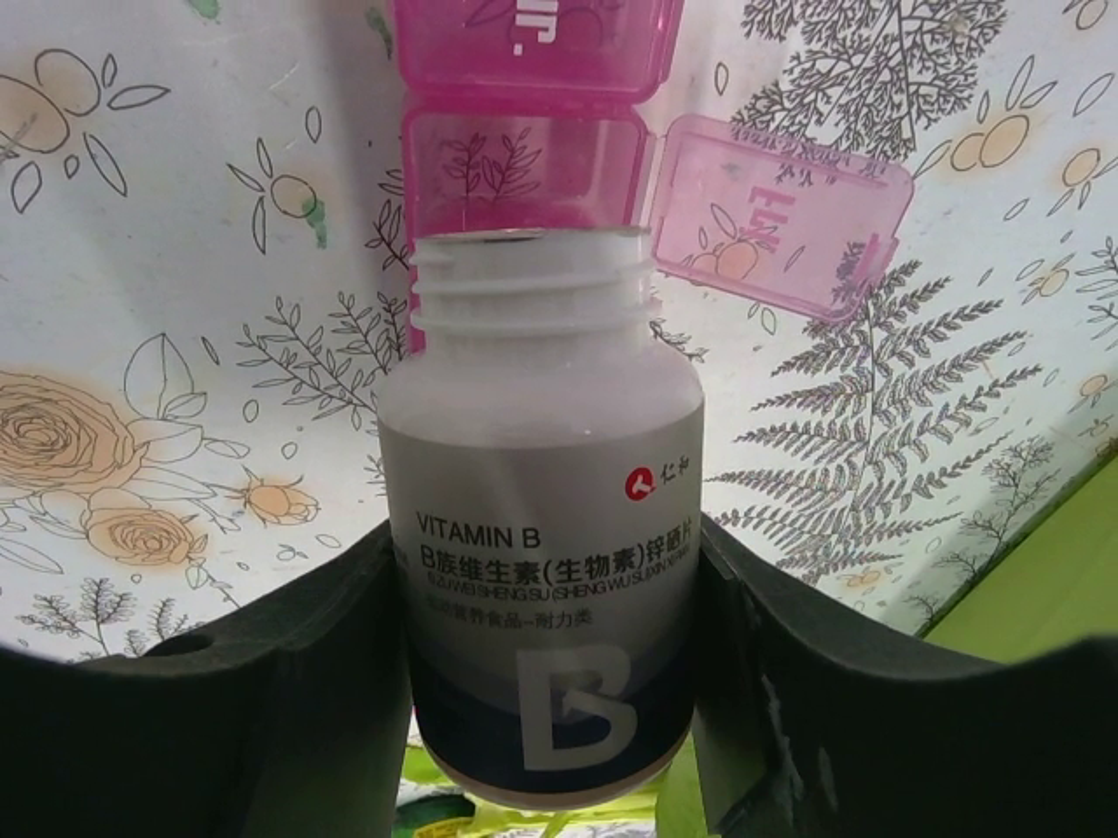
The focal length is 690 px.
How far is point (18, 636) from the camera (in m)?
0.209
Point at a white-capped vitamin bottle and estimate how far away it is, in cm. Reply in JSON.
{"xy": [542, 432], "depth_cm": 8.6}
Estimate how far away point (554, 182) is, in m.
0.132
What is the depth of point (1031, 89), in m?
0.136
